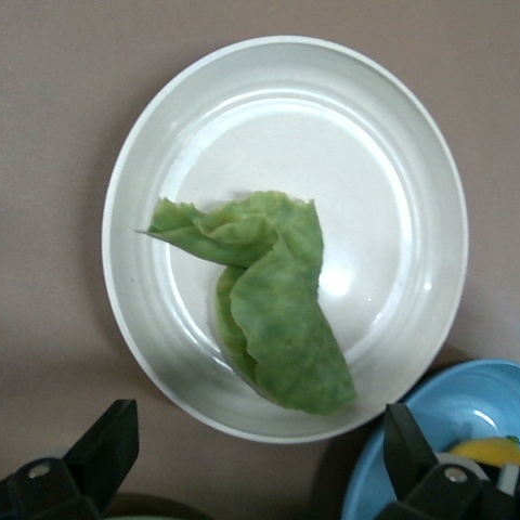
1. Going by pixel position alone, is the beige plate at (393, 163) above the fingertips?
yes
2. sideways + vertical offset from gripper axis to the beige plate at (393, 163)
right 72 mm, up 114 mm
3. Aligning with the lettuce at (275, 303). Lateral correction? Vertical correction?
right 4 mm, up 41 mm
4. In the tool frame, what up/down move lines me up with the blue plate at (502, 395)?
down 40 mm
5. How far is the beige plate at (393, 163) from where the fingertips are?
~163 mm
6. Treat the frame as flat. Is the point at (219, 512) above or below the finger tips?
below
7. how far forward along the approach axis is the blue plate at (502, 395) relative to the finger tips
~122 mm
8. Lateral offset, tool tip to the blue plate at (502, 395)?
right 159 mm
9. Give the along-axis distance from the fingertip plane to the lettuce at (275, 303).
~34 mm
